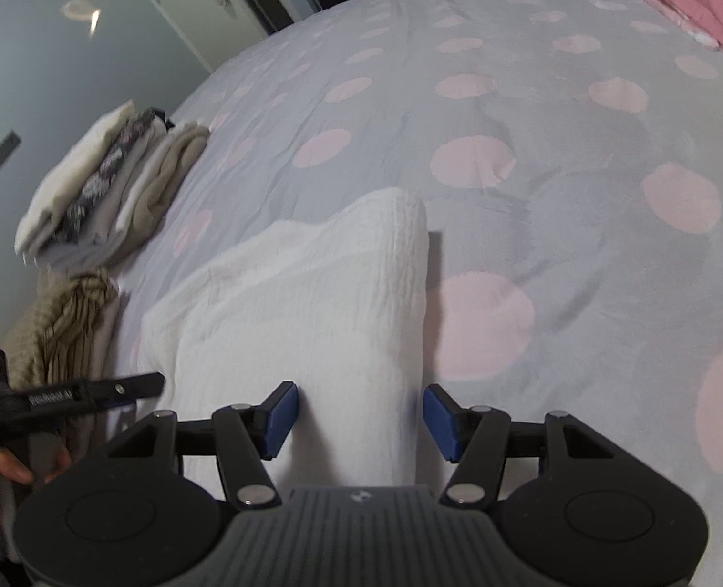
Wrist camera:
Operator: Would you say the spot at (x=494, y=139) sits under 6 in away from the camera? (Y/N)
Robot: N
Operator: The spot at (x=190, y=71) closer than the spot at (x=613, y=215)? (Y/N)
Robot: N
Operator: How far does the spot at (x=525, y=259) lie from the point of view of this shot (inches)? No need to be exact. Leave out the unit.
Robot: 8
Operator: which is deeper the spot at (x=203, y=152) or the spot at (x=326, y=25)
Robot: spot at (x=326, y=25)
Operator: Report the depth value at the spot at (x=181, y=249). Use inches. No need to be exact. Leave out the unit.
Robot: 15
